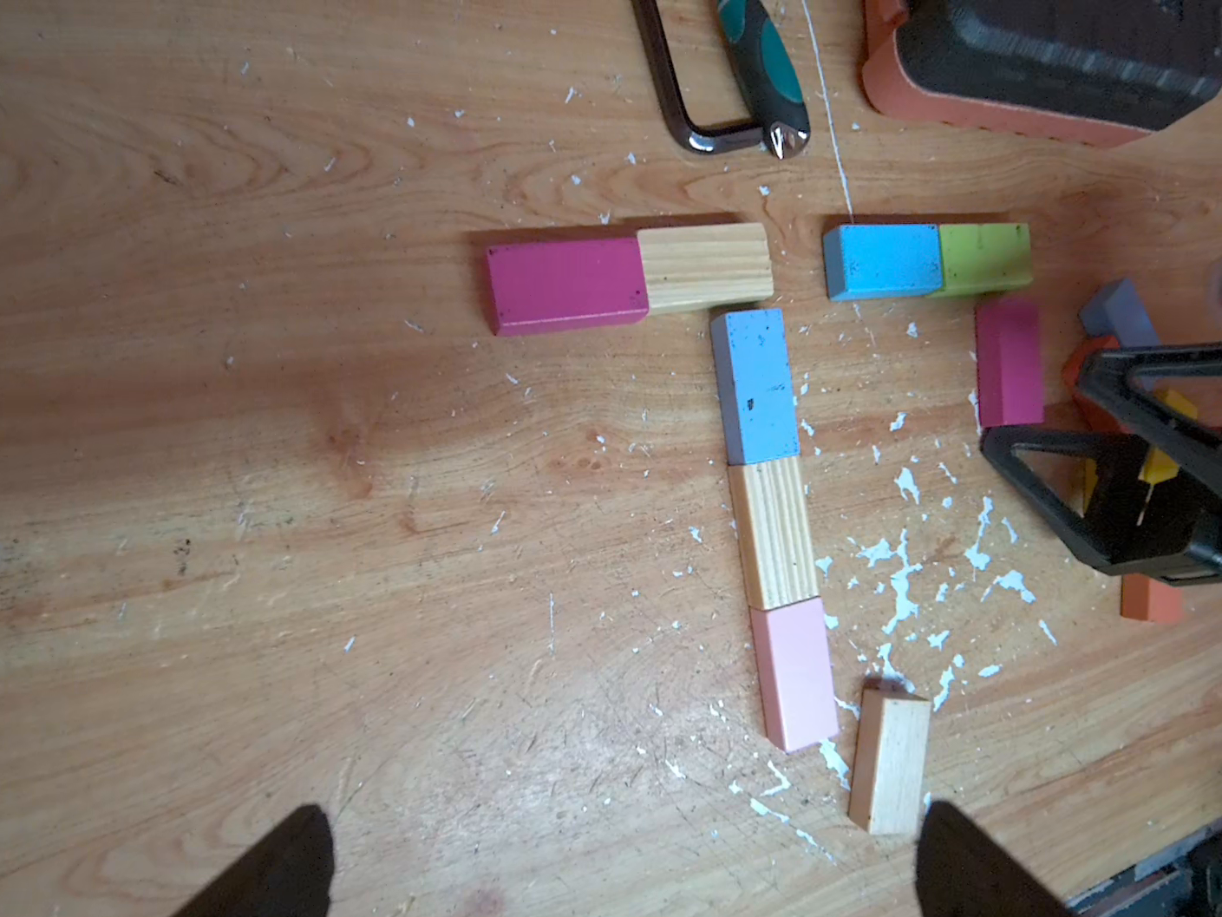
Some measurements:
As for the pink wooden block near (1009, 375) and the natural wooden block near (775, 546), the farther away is the pink wooden block.
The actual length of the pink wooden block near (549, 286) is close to 6 centimeters.
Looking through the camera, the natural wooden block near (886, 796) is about 27 centimeters away.
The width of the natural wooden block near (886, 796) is 3 centimeters.
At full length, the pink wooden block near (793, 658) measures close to 6 centimeters.
